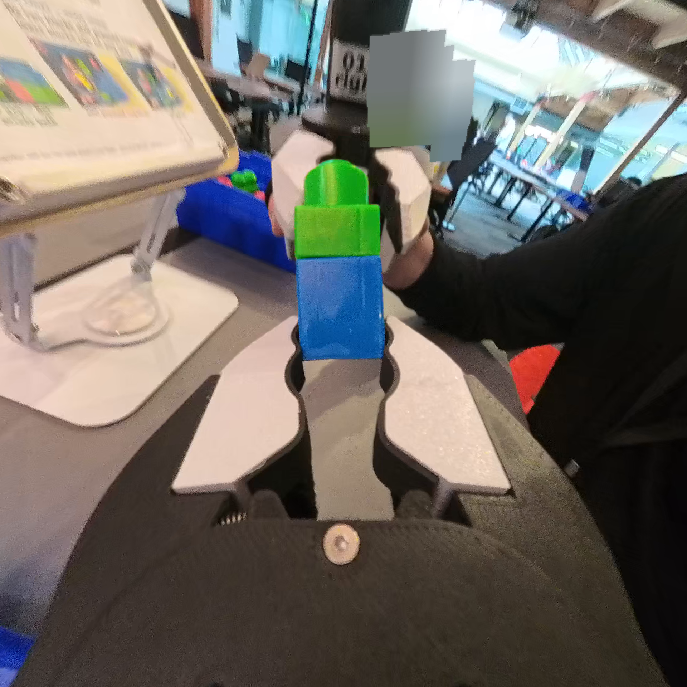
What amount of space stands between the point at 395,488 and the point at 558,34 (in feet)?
24.08

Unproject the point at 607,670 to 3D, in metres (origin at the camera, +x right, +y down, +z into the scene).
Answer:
(0.034, 0.042, 0.037)

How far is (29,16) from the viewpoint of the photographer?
0.568ft

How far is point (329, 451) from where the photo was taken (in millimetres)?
283

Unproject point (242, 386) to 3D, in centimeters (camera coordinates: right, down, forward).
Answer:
(-3.1, 1.3, 8.7)

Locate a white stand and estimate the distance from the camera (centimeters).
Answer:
(183, 304), 35.6 centimeters

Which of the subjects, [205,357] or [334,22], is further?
[205,357]

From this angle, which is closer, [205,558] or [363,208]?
[205,558]

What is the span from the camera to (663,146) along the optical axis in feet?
15.63

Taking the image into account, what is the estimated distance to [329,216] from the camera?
107 mm

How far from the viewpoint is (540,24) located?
4.47m

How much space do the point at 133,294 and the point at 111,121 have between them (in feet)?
0.59

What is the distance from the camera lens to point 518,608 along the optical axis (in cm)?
4.2

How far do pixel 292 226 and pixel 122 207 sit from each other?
0.51m

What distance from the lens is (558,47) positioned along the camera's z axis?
15.270ft

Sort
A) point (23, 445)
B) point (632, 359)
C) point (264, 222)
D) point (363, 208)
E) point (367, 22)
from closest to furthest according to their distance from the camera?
point (363, 208), point (367, 22), point (23, 445), point (632, 359), point (264, 222)

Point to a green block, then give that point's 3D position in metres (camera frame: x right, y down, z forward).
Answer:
(336, 230), at (-0.003, -0.042, 0.107)

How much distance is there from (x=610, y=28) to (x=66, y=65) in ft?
24.11

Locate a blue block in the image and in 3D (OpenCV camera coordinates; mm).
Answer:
[340,305], at (-1, -15, 109)

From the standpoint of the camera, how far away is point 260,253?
47.5 cm
